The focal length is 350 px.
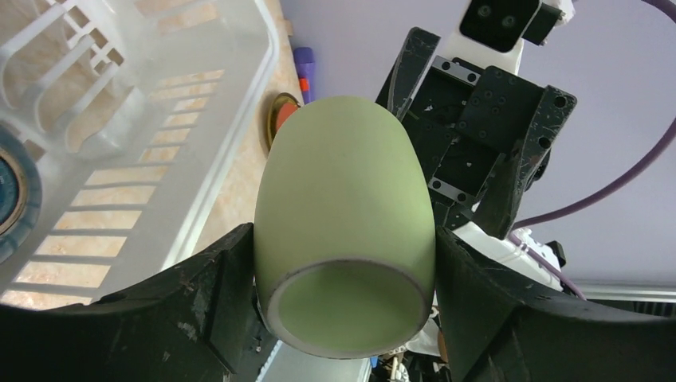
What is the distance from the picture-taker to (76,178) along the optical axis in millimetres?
274

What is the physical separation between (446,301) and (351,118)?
8.4 centimetres

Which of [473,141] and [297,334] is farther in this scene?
[473,141]

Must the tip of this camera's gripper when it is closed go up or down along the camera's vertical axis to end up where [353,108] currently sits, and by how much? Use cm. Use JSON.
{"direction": "up", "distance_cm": 5.7}

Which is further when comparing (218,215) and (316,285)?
(218,215)

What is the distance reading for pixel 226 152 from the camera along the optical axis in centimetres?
26.1

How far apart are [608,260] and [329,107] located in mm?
864

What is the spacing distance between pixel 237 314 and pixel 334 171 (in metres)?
0.059

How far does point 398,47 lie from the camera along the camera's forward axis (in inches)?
27.26

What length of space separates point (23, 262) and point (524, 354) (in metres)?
0.303

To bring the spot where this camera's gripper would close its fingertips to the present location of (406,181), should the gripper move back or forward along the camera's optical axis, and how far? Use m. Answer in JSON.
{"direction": "back", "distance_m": 0.019}

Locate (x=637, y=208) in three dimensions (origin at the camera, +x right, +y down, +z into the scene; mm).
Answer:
(593, 34, 687)

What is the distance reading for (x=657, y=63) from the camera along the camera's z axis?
0.575 meters

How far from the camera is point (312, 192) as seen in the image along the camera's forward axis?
121 mm

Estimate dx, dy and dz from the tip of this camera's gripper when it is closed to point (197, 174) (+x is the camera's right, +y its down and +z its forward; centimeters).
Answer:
(-10.4, -3.1, 9.4)

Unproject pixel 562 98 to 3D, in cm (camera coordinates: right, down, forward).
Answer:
(13.9, -5.9, 21.7)

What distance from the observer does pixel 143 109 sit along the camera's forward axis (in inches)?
11.64

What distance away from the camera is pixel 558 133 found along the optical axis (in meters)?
0.212

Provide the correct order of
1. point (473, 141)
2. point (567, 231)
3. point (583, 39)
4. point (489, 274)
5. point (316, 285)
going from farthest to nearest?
point (567, 231) → point (583, 39) → point (473, 141) → point (316, 285) → point (489, 274)

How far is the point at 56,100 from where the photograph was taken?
273 mm

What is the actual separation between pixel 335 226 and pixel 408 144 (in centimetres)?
6.5

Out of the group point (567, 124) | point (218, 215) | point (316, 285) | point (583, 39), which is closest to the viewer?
point (316, 285)

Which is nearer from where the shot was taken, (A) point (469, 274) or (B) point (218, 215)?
(A) point (469, 274)

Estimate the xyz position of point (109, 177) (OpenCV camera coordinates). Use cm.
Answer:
(-18.3, -1.0, 26.6)

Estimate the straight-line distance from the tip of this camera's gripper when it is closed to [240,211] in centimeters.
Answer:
38.8

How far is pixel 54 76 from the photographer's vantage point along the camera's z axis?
235 millimetres

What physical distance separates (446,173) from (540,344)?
193 mm
